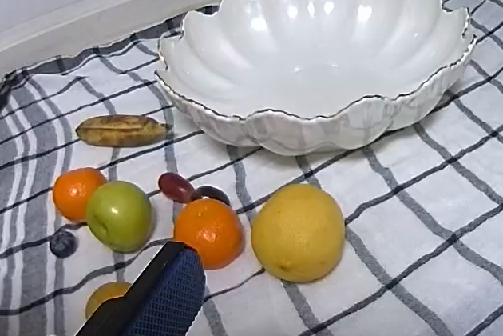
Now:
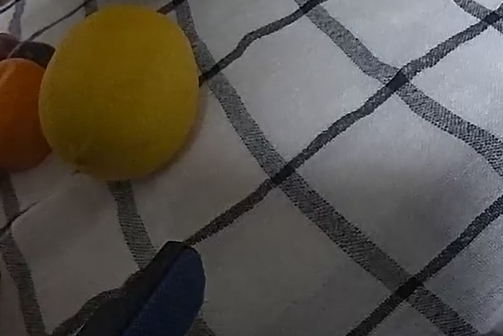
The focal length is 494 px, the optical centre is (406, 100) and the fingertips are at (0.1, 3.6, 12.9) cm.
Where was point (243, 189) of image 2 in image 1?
[369, 291]
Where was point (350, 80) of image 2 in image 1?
[425, 236]
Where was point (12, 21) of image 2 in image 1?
[166, 160]
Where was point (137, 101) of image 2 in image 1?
[324, 241]
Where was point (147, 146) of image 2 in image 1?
[322, 266]
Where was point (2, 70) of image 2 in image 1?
[200, 205]
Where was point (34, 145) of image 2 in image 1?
[229, 254]
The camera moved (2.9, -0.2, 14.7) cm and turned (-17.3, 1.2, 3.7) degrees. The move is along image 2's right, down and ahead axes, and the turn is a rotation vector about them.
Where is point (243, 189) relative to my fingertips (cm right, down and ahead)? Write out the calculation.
Same point in image 1: (369, 291)
Lens distortion: noticeable, but triangulation still works here
With the camera's turn undone = (369, 291) rotated by (17.3, -1.2, -3.7) degrees = (368, 136)
Disparity in x = 368 - 243 = 125 px
Pixels from centre = 368 - 406 = -38 px
Depth = (focal length * move right - pixels from centre * move ahead) / disparity = (494 * 2.9 - (-38) * 14.7) / 125 = (1432.6 - (-558.6)) / 125 = 1991.2 / 125 = 15.9 cm
Right of the camera: about -5.5 cm
Down from the camera: about 3.0 cm
Offset = (right, down, depth) - fingertips = (-5.5, 3.0, 15.9) - (0.1, 3.6, 12.9) = (-5.6, -0.6, 3.0) cm
If I closed now, would that point be between the fingertips? no
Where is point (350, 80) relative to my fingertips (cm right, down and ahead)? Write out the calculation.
Same point in image 1: (425, 236)
Lens distortion: small
With the camera's turn undone = (425, 236) rotated by (17.3, -1.2, -3.7) degrees = (418, 82)
Disparity in x = 418 - 350 = 68 px
Pixels from centre = 418 - 406 = 12 px
Depth = (focal length * move right - pixels from centre * move ahead) / disparity = (494 * 2.9 - 12 * 14.7) / 68 = (1432.6 - 176.4) / 68 = 1256.2 / 68 = 18.5 cm
Right of the camera = (x - centre x) * depth / focal length = (350 - 406) * 18.5 / 494 = -2.1 cm
Down from the camera = (y - centre y) * depth / focal length = (80 - 100) * 18.5 / 494 = -0.7 cm
Offset = (right, down, depth) - fingertips = (-2.1, -0.7, 18.5) - (0.1, 3.6, 12.9) = (-2.2, -4.3, 5.6) cm
If I closed now, would that point be between the fingertips? no
